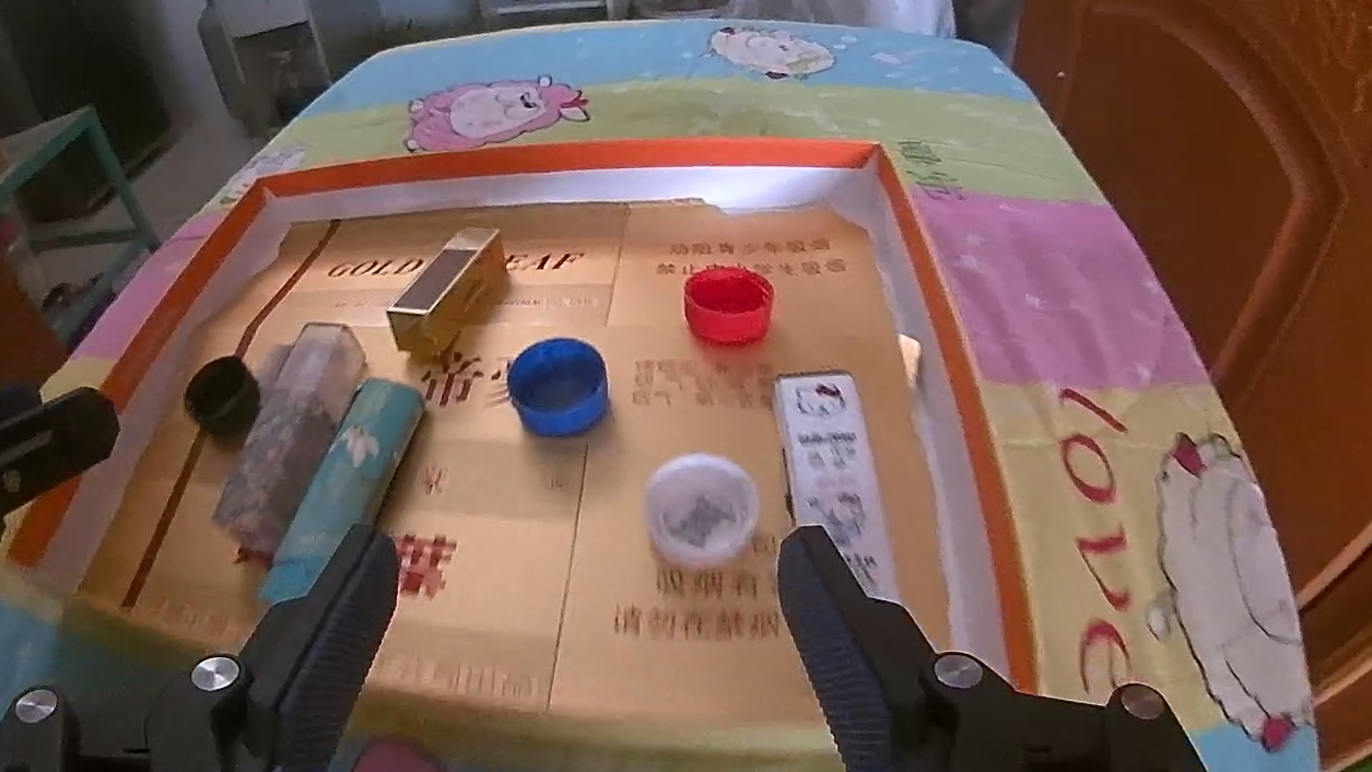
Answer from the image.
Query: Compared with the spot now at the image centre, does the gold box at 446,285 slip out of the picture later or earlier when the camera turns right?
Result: Earlier.
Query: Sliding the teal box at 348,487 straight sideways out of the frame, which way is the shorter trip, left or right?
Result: Left.
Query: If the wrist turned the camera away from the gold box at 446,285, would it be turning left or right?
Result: Right.
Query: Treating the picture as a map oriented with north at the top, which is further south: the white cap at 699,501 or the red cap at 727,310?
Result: The white cap.
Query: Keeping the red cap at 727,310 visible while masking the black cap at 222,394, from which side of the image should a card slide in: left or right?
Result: Left.
